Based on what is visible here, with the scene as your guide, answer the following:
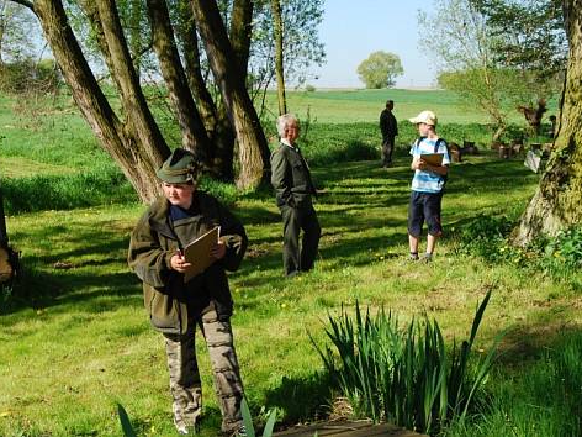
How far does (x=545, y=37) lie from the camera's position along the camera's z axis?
35.9m

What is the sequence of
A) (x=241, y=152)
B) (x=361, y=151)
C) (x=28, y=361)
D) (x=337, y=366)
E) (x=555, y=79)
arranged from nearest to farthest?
1. (x=337, y=366)
2. (x=28, y=361)
3. (x=241, y=152)
4. (x=361, y=151)
5. (x=555, y=79)

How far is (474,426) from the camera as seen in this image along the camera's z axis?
3.91 meters

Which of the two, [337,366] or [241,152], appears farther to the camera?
[241,152]

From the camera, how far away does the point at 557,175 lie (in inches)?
336

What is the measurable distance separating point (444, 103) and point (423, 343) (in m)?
75.8

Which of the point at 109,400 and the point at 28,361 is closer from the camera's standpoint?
the point at 109,400

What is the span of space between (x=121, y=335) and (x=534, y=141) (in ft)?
85.6

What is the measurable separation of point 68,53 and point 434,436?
9562mm

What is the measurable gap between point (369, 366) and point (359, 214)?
34.8 ft

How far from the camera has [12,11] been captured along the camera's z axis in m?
20.4

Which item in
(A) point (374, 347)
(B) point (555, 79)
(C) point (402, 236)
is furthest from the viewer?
(B) point (555, 79)

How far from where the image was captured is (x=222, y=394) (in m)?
4.80

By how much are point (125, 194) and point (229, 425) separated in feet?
49.0

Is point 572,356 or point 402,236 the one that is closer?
point 572,356

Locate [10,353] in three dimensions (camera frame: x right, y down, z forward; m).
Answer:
(-2.76, 1.33, 7.58)

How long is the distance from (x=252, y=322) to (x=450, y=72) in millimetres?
28290

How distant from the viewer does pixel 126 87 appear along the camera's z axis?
42.1ft

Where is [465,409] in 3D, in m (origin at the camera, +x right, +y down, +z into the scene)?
(0.88, 0.96, 3.91)

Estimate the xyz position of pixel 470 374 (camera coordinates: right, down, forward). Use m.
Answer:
(1.11, 0.97, 4.80)

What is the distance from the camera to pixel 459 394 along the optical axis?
415cm

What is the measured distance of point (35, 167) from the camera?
29.2 m

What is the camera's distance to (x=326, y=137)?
1509 inches
